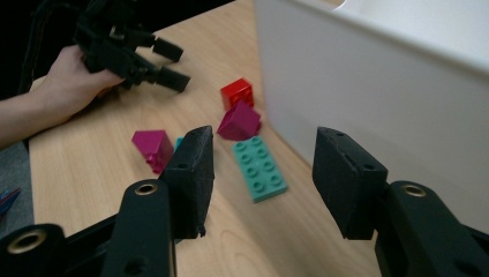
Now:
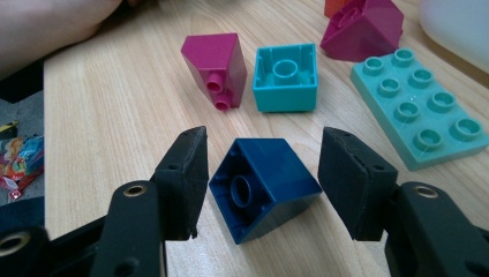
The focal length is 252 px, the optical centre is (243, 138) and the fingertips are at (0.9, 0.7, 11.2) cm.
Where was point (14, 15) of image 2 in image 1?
[15, 114]
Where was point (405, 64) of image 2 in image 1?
[255, 145]
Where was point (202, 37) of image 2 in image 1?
[144, 132]
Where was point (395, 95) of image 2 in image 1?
[248, 162]
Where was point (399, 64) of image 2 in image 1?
[252, 145]
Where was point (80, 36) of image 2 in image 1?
[59, 121]
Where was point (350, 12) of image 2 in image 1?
[233, 112]
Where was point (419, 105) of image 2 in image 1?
[258, 168]
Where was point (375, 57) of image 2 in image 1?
[242, 140]
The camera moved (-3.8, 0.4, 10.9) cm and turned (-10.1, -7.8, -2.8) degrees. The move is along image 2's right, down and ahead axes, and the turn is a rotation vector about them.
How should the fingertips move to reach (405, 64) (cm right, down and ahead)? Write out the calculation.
Same point in image 1: (255, 145)
Lens distortion: small
Corrected for the turn = (255, 145) rotated by (10.1, 7.8, 2.8) degrees = (291, 101)
Disparity in x = 291 - 405 = -114 px
Pixels from centre = 291 - 243 = 48 px
Depth = (focal length * move right - pixels from centre * move ahead) / disparity = (252 * (-3.8) - 48 * 10.9) / (-114) = (-957.6 - 523.2) / (-114) = -1480.8 / (-114) = 13.0 cm
Right of the camera = (x - centre x) * depth / focal length = (405 - 243) * 13.0 / 252 = 8.4 cm
Down from the camera = (y - centre y) * depth / focal length = (64 - 138) * 13.0 / 252 = -3.8 cm
Offset = (right, down, depth) - fingertips = (8.4, -3.8, 13.0) - (0.9, 0.7, 11.2) = (7.5, -4.5, 1.8) cm
Is that point where the fingertips would close? no
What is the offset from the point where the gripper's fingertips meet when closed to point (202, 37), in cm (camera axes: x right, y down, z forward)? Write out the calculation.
Same point in image 1: (144, 132)
Lens distortion: small
Corrected for the turn = (144, 132) rotated by (10.1, 7.8, 2.8) degrees = (182, 84)
Disparity in y = 84 - 37 = 47 px
Pixels from centre = 84 - 138 = -54 px
Depth = (focal length * move down - pixels from centre * move ahead) / disparity = (252 * 0.4 - (-54) * 10.9) / 47 = (100.8 - (-588.6)) / 47 = 689.4 / 47 = 14.7 cm
Right of the camera = (x - centre x) * depth / focal length = (202 - 243) * 14.7 / 252 = -2.4 cm
Down from the camera = (y - centre y) * depth / focal length = (37 - 138) * 14.7 / 252 = -5.9 cm
Offset = (right, down, depth) - fingertips = (-2.4, -5.9, 14.7) - (0.9, 0.7, 11.2) = (-3.3, -6.6, 3.5) cm
Is that point where the fingertips would close? no
